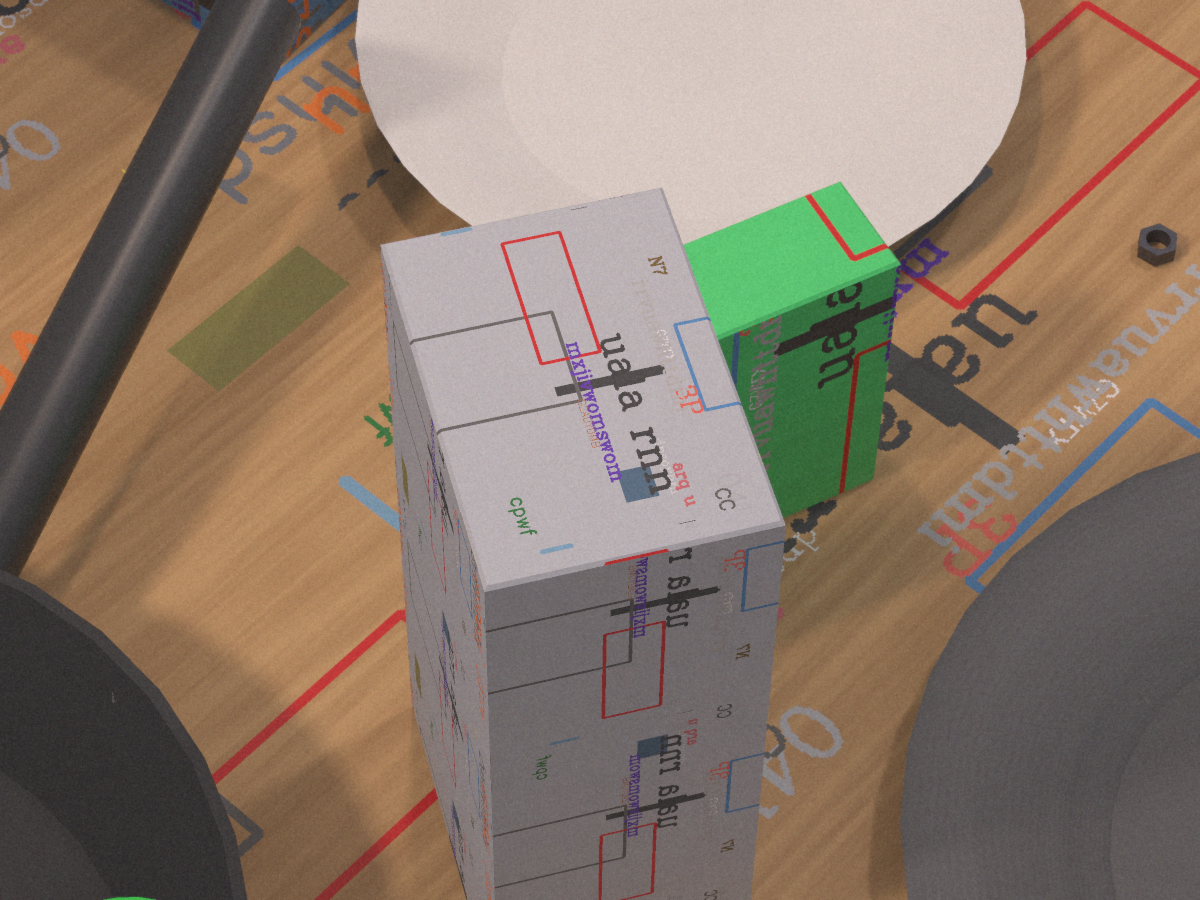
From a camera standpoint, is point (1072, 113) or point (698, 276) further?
point (1072, 113)

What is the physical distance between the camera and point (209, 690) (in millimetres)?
826

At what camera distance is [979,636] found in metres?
0.819

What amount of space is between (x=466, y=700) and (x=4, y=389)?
0.226 meters

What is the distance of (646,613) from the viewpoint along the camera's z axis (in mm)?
654

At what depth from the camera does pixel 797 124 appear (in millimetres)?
927

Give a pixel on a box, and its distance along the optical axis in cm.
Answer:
(581, 556), 63.7 cm

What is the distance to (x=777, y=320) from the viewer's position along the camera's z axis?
785 millimetres

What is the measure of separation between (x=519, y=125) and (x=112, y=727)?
0.227 meters

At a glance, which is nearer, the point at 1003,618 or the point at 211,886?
the point at 211,886

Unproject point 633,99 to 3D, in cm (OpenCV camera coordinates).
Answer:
(0.9, -9.5, 93.2)

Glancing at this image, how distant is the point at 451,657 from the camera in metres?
0.713

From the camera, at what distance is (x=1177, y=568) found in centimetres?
83.6

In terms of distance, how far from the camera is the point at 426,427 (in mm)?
669

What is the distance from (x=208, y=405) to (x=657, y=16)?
175 millimetres

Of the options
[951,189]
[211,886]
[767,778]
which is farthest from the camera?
[951,189]

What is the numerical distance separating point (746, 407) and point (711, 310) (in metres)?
0.034

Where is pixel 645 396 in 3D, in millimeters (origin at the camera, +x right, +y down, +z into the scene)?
(9, -10, 659)
